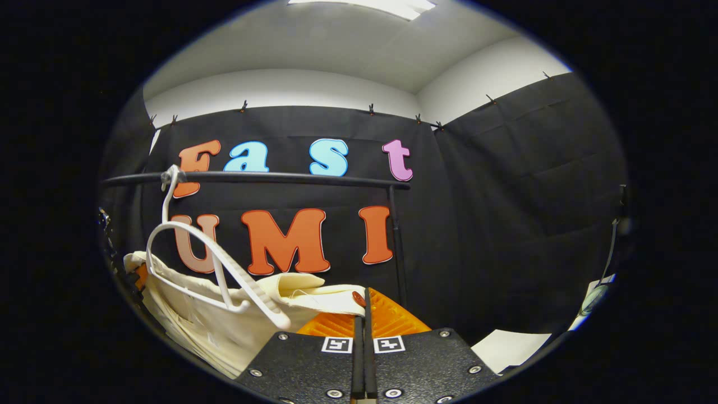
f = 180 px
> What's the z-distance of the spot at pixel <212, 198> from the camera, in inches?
About 25.8in.
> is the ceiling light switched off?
No, the ceiling light is on.
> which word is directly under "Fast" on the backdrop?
"UMI"
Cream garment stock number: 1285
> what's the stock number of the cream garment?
The cream garment's stock number is 1285.
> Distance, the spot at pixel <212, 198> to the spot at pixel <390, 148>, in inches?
About 40.8in.
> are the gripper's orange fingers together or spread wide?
The orange fingers are close together.
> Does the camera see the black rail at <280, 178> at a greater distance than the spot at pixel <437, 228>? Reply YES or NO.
NO.
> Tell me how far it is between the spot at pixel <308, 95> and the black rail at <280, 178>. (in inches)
About 68.6in.
